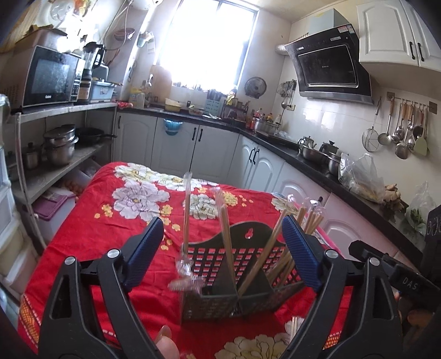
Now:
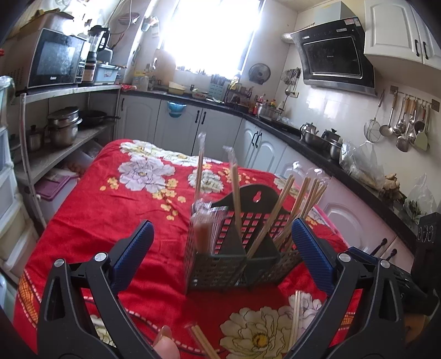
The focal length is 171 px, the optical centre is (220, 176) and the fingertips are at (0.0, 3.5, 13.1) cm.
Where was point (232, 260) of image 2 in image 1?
[223, 299]
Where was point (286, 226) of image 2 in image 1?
[282, 257]
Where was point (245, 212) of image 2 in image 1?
[237, 248]
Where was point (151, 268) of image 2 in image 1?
[145, 300]
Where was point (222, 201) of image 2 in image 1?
[212, 240]
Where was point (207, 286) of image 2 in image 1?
[202, 317]
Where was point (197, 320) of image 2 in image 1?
[192, 349]
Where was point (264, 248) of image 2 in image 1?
[257, 282]
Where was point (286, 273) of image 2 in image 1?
[283, 301]
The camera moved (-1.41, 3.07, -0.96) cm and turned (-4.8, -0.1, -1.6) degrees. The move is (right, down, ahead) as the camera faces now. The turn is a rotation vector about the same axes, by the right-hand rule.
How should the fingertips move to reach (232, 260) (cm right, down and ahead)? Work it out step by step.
Same point in image 1: (223, 299)
Lens distortion: too large to triangulate
Estimated depth ≈ 17.8 cm
Right of the camera ≈ 1.4 cm
Down from the camera ≈ 9.6 cm
From the fingertips = (right, down, depth) - fingertips = (1.4, 9.6, 17.8) - (0.0, 3.5, 13.1) = (1.4, 6.1, 4.7) cm
If I closed now, would that point be between the fingertips? no
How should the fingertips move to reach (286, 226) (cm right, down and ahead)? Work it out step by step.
Same point in image 1: (282, 257)
Lens distortion: too large to triangulate
Estimated depth ≈ 25.4 cm
Right of the camera ≈ 10.9 cm
Down from the camera ≈ 8.1 cm
From the fingertips = (right, down, depth) - fingertips = (10.9, 8.1, 25.4) - (0.0, 3.5, 13.1) = (10.9, 4.6, 12.3) cm
If I closed now, would that point be between the fingertips? no
